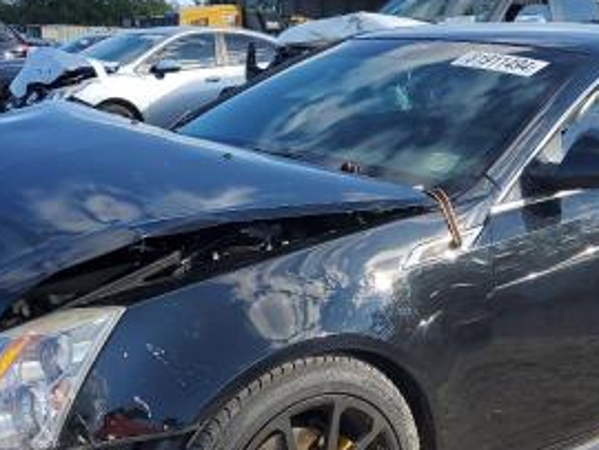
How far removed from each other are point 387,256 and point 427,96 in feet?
3.17

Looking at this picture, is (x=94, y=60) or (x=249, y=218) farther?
(x=94, y=60)

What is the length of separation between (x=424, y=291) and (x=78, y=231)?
951 millimetres

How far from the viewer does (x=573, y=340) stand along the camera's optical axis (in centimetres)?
336

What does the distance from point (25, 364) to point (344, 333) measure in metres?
0.81

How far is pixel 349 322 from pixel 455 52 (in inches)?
58.1

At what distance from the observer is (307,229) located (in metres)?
3.00

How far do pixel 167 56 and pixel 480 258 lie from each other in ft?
39.2

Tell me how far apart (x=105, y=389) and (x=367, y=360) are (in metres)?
0.75

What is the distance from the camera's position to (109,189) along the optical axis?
3.04 m

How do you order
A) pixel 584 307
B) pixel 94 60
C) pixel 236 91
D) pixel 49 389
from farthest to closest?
pixel 94 60, pixel 236 91, pixel 584 307, pixel 49 389

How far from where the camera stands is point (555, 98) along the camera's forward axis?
137 inches

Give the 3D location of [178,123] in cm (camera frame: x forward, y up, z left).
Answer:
(443, 40, 47)

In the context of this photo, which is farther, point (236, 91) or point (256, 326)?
point (236, 91)

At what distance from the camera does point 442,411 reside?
3.09m

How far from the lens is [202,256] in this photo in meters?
2.88

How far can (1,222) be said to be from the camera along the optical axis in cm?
297

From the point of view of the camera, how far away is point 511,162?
131 inches

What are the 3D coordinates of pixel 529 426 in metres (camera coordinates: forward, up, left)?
(3.33, -0.63, -0.72)

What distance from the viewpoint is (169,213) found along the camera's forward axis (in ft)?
9.34

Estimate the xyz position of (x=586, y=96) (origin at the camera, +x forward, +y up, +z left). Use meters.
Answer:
(3.53, 0.42, -0.93)

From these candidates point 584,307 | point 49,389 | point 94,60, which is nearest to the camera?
point 49,389

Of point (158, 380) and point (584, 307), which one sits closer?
point (158, 380)
